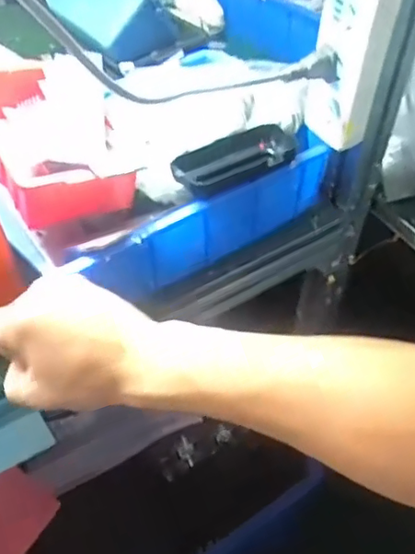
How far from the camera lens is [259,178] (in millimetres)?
489

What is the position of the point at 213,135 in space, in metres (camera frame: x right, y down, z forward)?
(0.006, -0.129, 0.510)

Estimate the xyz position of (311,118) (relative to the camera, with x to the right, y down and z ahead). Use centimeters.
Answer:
(9.6, -14.5, 50.6)

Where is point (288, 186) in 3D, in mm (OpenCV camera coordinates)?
(78, -86, 525)

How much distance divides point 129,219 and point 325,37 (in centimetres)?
22.1

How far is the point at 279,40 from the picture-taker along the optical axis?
0.733m

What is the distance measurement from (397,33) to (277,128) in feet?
0.405

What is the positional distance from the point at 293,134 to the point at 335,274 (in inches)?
8.33

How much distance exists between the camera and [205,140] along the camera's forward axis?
508mm

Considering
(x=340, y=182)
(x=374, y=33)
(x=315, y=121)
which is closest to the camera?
(x=374, y=33)

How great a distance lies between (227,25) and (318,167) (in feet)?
1.145

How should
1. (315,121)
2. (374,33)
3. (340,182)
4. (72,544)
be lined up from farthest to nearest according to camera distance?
1. (72,544)
2. (340,182)
3. (315,121)
4. (374,33)

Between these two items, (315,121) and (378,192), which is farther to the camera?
(378,192)

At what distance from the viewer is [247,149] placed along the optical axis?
1.653 feet

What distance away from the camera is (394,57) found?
45.0 cm

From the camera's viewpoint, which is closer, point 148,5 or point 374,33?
point 374,33

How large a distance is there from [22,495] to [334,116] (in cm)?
62.8

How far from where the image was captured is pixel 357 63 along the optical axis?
0.431m

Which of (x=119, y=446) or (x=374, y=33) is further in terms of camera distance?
(x=119, y=446)

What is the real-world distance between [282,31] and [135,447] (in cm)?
59.9

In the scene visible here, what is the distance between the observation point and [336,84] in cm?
45.9

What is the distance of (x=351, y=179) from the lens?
55.3cm

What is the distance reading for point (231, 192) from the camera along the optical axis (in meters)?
0.479
